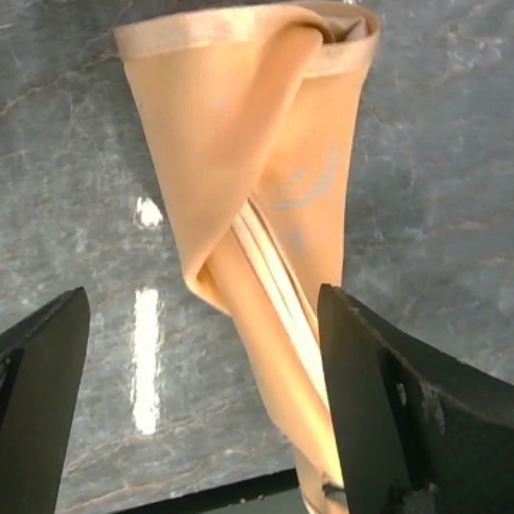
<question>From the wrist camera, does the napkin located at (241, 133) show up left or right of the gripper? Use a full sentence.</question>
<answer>Relative to the end effector, the napkin located at (241, 133) falls on the right.</answer>
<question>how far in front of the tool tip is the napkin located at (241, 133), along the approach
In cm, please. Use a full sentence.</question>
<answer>Measured along the approach axis, the fingertips are short of the napkin located at (241, 133) by 3.6 centimeters.</answer>
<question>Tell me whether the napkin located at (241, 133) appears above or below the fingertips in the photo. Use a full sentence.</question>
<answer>In the photo, the napkin located at (241, 133) is above the fingertips.</answer>
